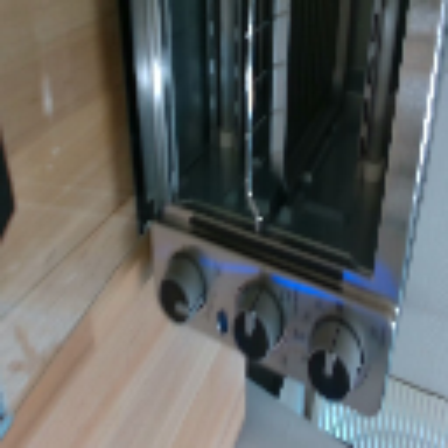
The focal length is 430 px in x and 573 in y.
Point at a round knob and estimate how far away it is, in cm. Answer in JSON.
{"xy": [337, 358], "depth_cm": 28.8}
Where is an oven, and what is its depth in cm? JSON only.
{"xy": [281, 148], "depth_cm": 34.5}
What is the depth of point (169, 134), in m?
0.340
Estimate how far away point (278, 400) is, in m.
0.823
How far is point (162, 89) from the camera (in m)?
0.327
